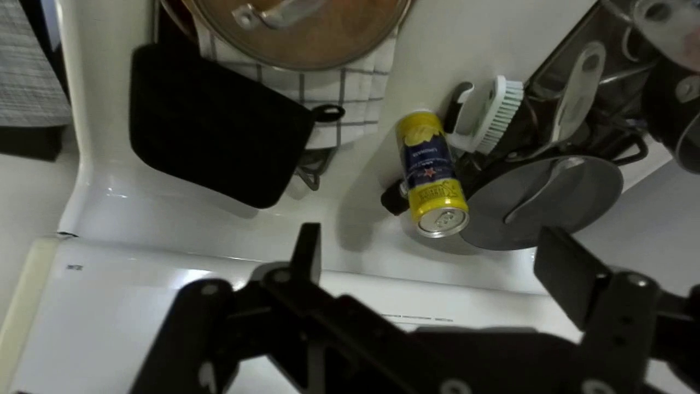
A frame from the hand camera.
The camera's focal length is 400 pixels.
pan position in the image: [575, 202]
closer: the surface at [474, 138] or the surface at [564, 244]: surface at [564, 244]
the surface at [310, 180] range from camera (centimetres): 53.9
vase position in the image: Vase not visible
can see the yellow can: Yes
